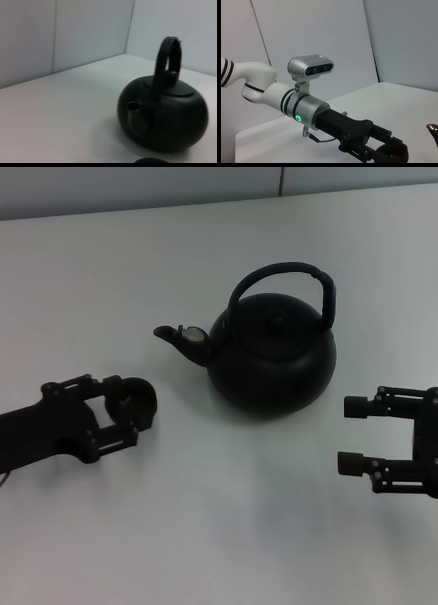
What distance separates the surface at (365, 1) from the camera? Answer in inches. About 37.8 inches.
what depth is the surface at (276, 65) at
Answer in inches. About 34.2 inches.
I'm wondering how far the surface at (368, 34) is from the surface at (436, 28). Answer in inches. About 13.1 inches.
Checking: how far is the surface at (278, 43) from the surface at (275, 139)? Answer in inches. About 13.1 inches.
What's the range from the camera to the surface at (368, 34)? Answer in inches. About 39.1 inches.
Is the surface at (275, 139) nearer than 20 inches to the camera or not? No.
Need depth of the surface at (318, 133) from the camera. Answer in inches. About 26.5 inches.
